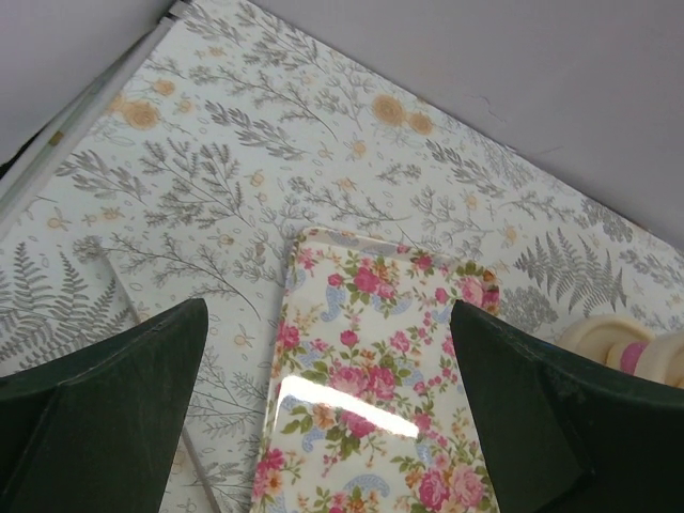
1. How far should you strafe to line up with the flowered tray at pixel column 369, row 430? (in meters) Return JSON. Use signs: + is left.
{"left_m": -0.031}
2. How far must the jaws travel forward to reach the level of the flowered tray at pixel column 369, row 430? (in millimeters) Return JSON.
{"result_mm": 35}
